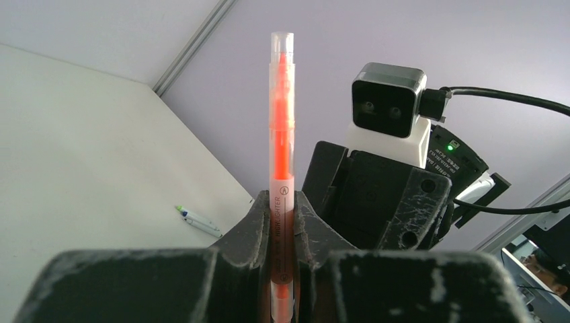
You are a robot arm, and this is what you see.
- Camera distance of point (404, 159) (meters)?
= 0.197
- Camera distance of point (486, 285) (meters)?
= 0.033
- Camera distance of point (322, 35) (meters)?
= 0.843
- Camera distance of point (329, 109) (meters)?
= 0.846
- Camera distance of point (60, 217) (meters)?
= 0.367
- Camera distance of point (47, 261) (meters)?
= 0.319
